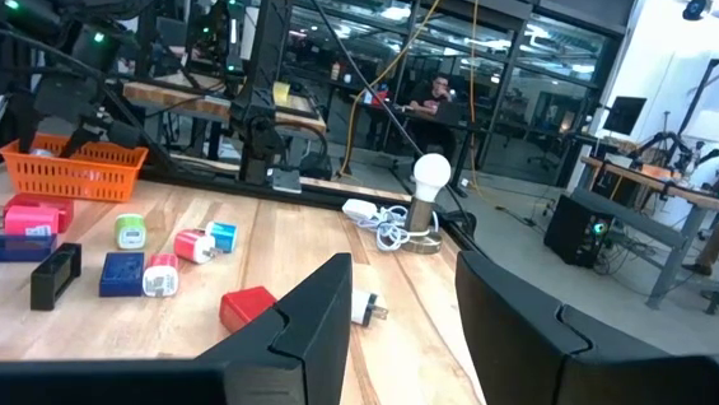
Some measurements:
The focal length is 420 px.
Q: To drag the blue block at (124,269) away from the red block at (244,303), should I pull it leftward in the picture?
A: Yes
Q: If the blue block at (124,269) were pushed to the right in the image, would it end up nearer the photo's centre?
A: Yes
